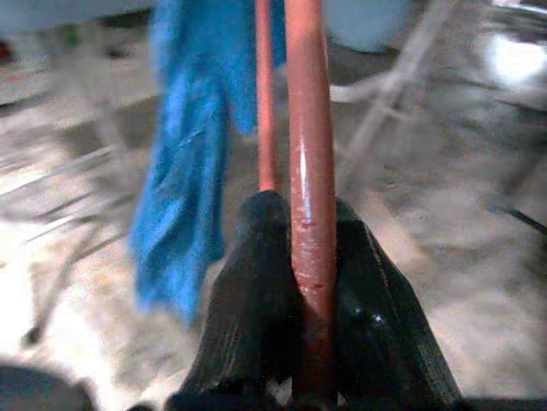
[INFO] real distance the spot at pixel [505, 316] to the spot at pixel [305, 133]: 105 cm
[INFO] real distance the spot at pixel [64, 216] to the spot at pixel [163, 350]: 54 cm
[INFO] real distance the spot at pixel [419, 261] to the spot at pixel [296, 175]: 100 cm
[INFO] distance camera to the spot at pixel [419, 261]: 96 cm
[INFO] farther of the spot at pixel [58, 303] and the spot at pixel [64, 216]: The spot at pixel [64, 216]
